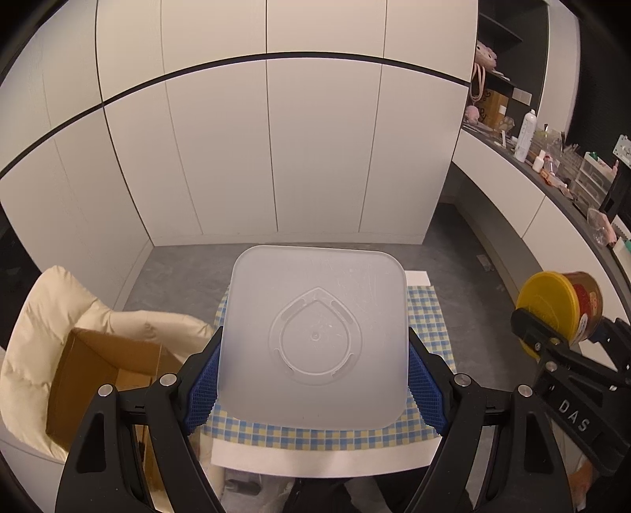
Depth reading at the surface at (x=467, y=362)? 93.2 cm
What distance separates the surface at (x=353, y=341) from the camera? 9.4 cm
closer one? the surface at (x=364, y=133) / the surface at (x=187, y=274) The surface at (x=364, y=133)
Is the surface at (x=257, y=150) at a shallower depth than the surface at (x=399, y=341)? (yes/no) No
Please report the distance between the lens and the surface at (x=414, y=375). 8.5 cm
